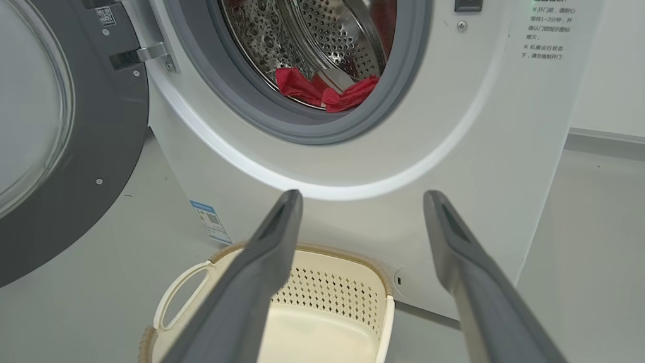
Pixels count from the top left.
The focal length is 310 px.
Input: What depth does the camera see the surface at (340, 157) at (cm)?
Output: Close to 40.1 cm.
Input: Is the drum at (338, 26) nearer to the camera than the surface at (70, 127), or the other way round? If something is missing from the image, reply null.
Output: Going with the surface at (70, 127).
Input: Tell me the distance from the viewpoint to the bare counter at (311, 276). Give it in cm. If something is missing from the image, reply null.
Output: null
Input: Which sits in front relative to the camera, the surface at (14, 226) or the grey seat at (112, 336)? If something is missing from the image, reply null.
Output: null
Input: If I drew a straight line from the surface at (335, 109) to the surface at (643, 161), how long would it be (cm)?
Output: Just about 88.4 cm.
